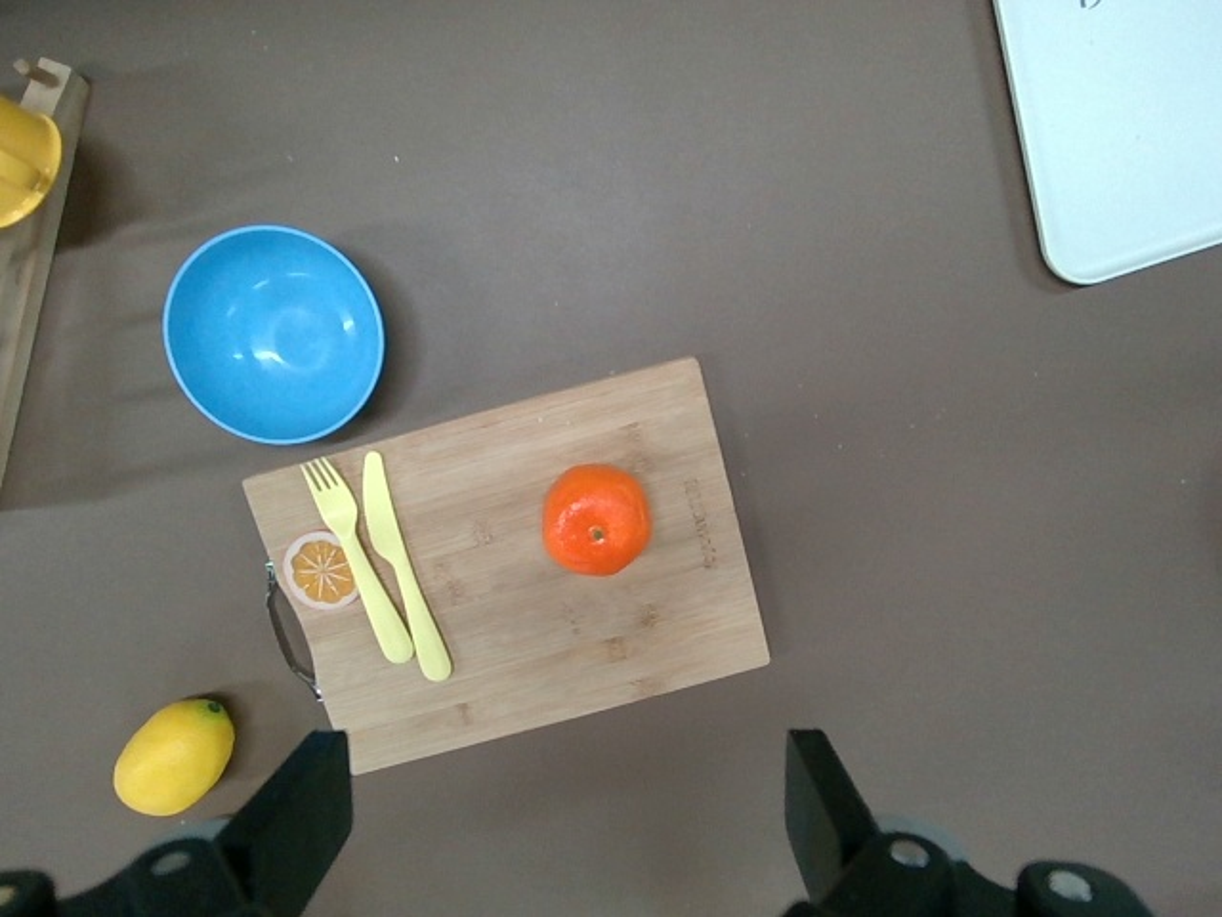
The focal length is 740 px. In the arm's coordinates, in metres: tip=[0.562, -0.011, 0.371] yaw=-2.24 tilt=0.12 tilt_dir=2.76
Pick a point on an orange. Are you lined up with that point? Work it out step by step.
Orange: pixel (596, 507)
Spot straight below the gripper: (584, 450)
Offset right in the image: about 0.008 m
Offset up in the image: about -0.026 m
Image right, in the arm's axes = (cos(yaw), sin(yaw)) = (cos(-2.24), sin(-2.24)) = (-0.620, -0.784)
Image up, in the arm's axes = (-sin(yaw), cos(yaw)) = (0.784, -0.620)
Move = offset right * image right + offset up * image up = 0.008 * (-0.620, -0.784) + (-0.026) * (0.784, -0.620) = (-0.025, 0.010) m
Goal = tip + move = (0.562, -0.011) + (-0.025, 0.010) = (0.537, -0.001) m
Distance to move = sqrt((-0.025)^2 + 0.010^2) = 0.027 m
Lined up (within 0.02 m)? 0.027 >= 0.02, so no
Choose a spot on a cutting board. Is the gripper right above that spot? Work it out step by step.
Cutting board: pixel (554, 644)
Spot straight below the gripper: (584, 450)
Offset right in the image: about -0.026 m
Offset up in the image: about -0.144 m
Image right, in the arm's axes = (cos(yaw), sin(yaw)) = (cos(-2.24), sin(-2.24)) = (-0.620, -0.784)
Image up, in the arm's axes = (-sin(yaw), cos(yaw)) = (0.784, -0.620)
Move = offset right * image right + offset up * image up = -0.026 * (-0.620, -0.784) + (-0.144) * (0.784, -0.620) = (-0.097, 0.110) m
Goal = tip + move = (0.562, -0.011) + (-0.097, 0.110) = (0.465, 0.099) m
Distance to move = sqrt((-0.097)^2 + 0.110^2) = 0.147 m
Lined up (within 0.02 m)? 0.147 >= 0.02, so no
